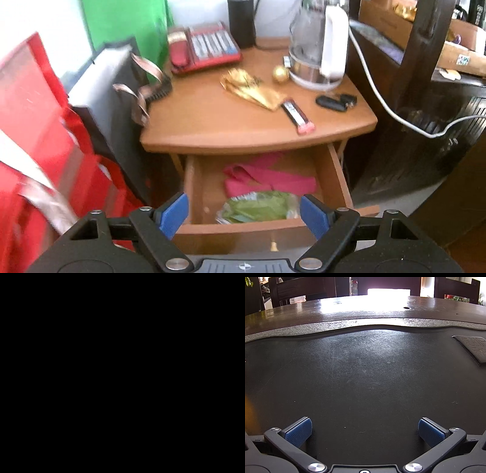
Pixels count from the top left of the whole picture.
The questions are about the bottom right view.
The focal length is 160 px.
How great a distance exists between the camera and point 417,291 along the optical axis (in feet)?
3.441

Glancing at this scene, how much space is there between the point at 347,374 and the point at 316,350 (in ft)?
0.291

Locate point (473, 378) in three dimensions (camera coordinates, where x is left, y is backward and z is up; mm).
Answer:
(-161, -210, -4)

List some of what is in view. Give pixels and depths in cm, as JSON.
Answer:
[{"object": "dark table", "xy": [376, 379], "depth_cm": 21.3}]

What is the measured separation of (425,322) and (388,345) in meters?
0.151

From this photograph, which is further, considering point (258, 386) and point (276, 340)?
point (276, 340)

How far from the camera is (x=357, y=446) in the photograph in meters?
0.144

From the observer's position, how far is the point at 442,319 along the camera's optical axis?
0.380 m

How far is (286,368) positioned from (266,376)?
0.037 m

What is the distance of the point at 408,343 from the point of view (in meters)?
0.281

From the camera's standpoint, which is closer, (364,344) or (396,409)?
(396,409)

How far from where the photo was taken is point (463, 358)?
0.249m

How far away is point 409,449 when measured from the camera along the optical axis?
0.449 feet

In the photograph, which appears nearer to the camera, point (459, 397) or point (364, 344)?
point (459, 397)

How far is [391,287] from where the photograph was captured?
3.327ft

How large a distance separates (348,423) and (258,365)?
0.201 m

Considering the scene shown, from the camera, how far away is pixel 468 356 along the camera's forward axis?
0.252 metres

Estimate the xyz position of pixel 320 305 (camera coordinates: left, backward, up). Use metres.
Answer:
(0.144, -0.481, 0.222)
